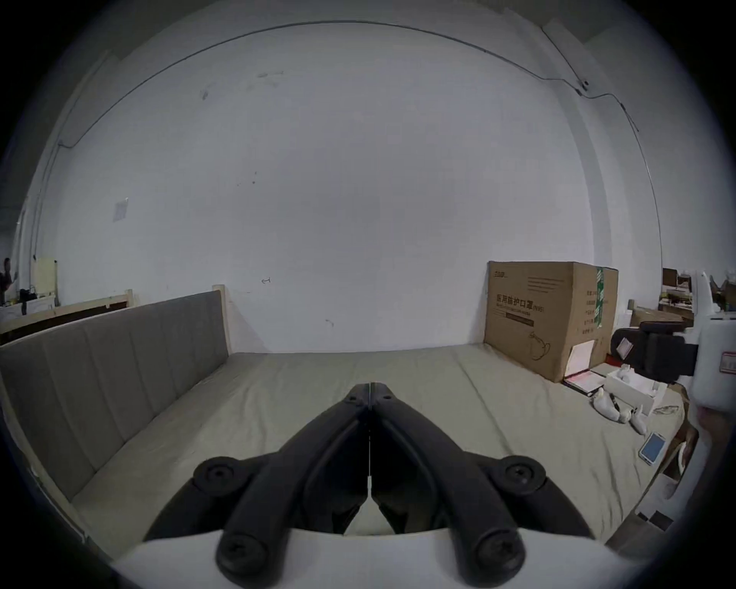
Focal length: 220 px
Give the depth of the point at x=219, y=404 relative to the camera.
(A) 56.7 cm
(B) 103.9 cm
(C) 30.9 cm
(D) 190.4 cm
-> (A) 56.7 cm
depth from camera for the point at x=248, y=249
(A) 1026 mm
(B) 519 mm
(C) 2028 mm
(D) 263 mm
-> (A) 1026 mm
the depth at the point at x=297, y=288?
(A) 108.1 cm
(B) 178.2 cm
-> (A) 108.1 cm
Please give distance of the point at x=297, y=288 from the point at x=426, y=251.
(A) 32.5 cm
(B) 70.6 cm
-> (B) 70.6 cm
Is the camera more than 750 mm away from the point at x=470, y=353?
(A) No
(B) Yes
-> (B) Yes
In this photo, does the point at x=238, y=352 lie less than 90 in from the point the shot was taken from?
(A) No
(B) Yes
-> (B) Yes
